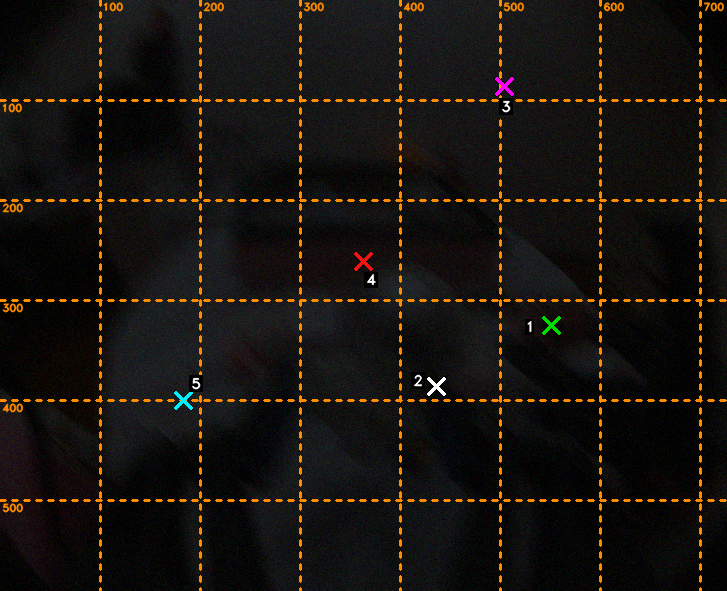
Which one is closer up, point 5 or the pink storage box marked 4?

point 5

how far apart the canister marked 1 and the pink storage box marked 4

17.1 cm

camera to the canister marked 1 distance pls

13.7 cm

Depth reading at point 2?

9.5 cm

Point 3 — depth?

104.6 cm

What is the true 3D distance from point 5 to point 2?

16.1 cm

